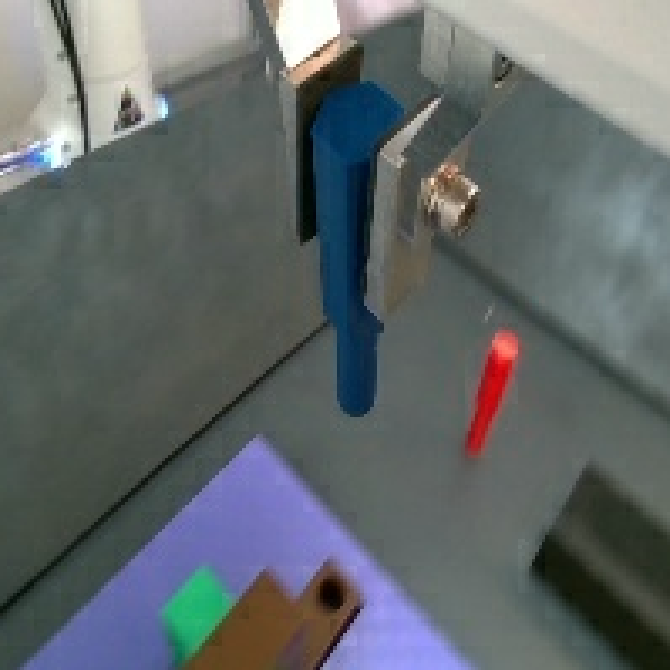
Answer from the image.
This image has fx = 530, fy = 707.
what depth is the spot at 271,126 at
A rough figure will do. 22 in
I'd like the distance from the camera to the spot at 489,412. A rough figure will do. 19 in
Tell which is farther away: the spot at 335,543 or the spot at 230,92. the spot at 230,92
What's the depth of the spot at 210,65 in this frame? A rough figure will do. 34 in
